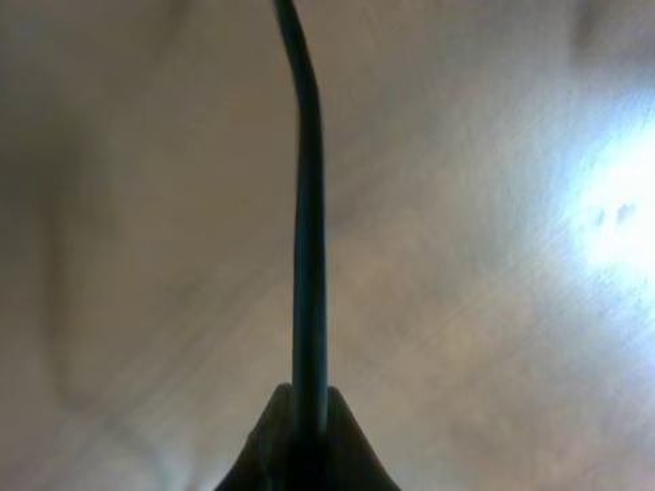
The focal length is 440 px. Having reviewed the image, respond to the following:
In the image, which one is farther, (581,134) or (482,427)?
(482,427)

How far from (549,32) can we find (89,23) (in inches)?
7.49

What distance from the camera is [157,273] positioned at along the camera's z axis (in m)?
0.217

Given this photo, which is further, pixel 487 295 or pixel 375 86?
pixel 487 295

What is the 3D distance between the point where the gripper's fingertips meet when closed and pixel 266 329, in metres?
0.131

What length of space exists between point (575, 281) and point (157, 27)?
21.8cm

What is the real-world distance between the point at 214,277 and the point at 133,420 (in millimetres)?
103

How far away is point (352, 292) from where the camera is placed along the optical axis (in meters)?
0.216

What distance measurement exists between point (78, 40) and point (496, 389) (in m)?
0.256

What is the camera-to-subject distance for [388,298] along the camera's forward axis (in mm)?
216

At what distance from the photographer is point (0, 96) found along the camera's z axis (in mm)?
194

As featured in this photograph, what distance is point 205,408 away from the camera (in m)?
0.240

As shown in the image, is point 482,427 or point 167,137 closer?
point 167,137

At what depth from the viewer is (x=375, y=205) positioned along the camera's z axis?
0.202 m

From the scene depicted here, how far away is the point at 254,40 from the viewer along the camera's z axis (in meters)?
0.183

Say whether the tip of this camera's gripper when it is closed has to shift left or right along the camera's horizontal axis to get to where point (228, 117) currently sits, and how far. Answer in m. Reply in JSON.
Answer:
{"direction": "left", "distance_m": 0.040}

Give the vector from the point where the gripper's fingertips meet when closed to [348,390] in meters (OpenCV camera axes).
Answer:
(0.015, 0.042, 0.137)

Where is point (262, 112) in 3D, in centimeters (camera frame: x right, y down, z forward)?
(-2.8, -5.8, 19.2)

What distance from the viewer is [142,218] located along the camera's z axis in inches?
8.21

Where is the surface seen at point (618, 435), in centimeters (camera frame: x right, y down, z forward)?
(15.2, 9.9, 23.5)

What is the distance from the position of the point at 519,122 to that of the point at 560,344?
0.110m

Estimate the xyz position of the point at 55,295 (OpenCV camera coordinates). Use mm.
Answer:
(-141, 26, 223)

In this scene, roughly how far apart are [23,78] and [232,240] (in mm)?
117

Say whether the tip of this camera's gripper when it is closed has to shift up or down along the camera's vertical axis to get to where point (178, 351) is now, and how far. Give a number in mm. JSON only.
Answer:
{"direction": "down", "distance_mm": 21}

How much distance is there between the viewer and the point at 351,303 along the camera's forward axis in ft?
0.713
